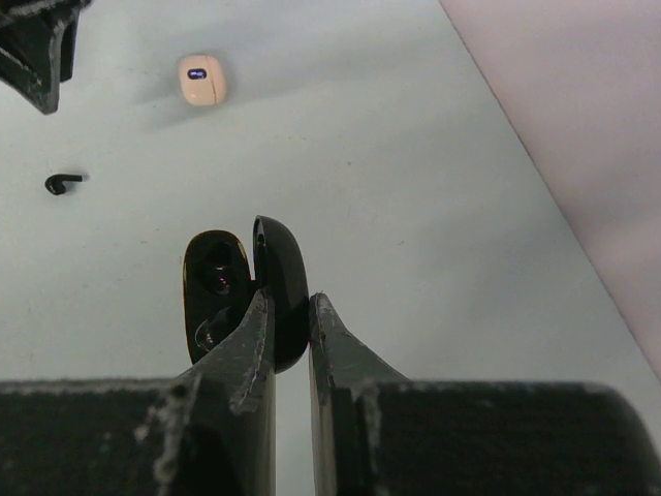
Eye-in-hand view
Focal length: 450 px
Q1. how far away is point (149, 162) from the camera in this shot
A1. 41.9 cm

Q2. Range to point (323, 358)?
A2. 9.0 cm

Q3. Compare the depth of point (217, 271) and point (144, 442). Which is farther?
A3. point (217, 271)

Q4. Depth-wise, which is further back, point (390, 47) or point (214, 26)?
A4. point (390, 47)

